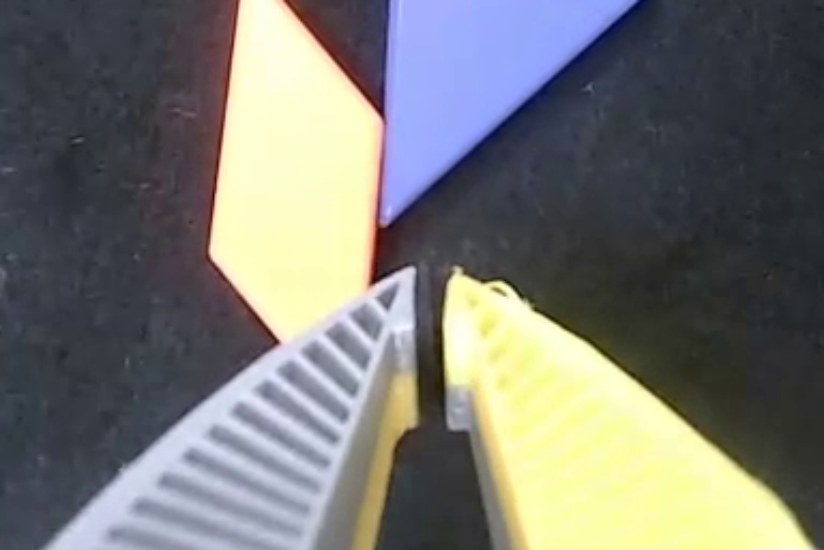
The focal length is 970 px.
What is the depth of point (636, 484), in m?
0.09
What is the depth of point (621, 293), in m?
0.17
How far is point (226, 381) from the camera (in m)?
0.16
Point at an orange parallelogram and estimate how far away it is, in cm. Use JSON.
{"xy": [295, 218], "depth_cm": 15.8}
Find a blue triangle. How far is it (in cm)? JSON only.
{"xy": [486, 24], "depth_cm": 16.5}
